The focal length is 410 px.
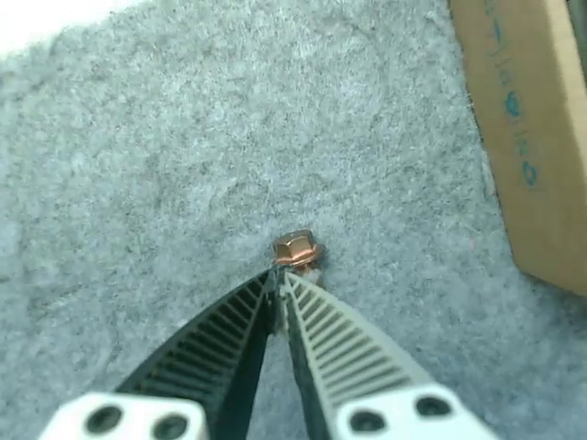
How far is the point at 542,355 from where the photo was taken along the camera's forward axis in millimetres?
163

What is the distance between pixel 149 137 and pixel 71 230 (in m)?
0.05

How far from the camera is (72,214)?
0.16 meters

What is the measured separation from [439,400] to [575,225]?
77 millimetres

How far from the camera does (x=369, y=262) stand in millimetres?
160

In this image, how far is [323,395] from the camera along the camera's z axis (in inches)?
3.24

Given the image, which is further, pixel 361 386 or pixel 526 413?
pixel 526 413

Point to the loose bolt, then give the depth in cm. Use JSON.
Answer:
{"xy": [295, 250], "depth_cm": 14.4}

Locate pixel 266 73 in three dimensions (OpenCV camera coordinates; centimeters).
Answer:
(-1.0, -5.5, 15.6)

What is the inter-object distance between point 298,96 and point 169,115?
4.9 cm

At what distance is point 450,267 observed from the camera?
0.527ft

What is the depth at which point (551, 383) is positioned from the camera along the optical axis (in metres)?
0.16

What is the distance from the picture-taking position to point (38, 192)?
0.517ft

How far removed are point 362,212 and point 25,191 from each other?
0.13 meters

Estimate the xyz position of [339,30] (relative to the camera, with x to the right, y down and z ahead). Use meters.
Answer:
(0.017, -0.071, 0.156)

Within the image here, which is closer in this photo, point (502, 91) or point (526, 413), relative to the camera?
point (502, 91)

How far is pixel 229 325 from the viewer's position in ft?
0.35

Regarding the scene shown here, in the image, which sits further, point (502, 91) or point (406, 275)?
point (406, 275)
